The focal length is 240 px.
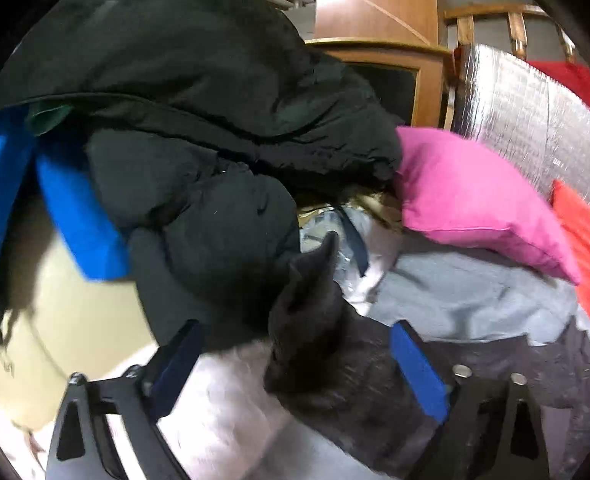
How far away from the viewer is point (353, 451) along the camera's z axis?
0.424 ft

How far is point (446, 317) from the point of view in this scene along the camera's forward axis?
25.6 cm

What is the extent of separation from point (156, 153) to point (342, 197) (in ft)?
0.835

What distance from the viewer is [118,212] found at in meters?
0.131

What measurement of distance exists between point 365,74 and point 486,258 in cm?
53.9

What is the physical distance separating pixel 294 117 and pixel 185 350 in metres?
0.200

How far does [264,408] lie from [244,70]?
0.298 meters

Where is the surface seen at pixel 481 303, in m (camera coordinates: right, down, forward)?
(0.273, 0.086, 0.253)

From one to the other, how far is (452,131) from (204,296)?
32.24 inches

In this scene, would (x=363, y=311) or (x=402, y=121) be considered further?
(x=402, y=121)

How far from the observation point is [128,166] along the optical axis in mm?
126

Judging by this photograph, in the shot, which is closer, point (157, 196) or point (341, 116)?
point (157, 196)

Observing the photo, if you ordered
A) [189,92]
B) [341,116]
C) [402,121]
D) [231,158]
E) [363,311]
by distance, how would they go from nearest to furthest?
[189,92] → [231,158] → [341,116] → [363,311] → [402,121]

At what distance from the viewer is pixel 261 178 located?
19.0 cm

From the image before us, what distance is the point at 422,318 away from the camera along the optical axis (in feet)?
0.851

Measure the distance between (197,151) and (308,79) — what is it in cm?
16.6

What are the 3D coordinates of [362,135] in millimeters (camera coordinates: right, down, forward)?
(74, -117, 235)

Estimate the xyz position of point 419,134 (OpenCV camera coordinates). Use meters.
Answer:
(0.159, -0.140, 0.252)

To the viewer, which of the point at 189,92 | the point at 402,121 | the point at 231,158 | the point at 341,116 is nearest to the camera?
the point at 189,92

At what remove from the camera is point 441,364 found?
65 mm

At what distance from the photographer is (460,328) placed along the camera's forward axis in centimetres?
23.3

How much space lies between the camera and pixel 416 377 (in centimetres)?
7.3

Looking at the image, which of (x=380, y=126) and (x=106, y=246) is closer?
(x=106, y=246)
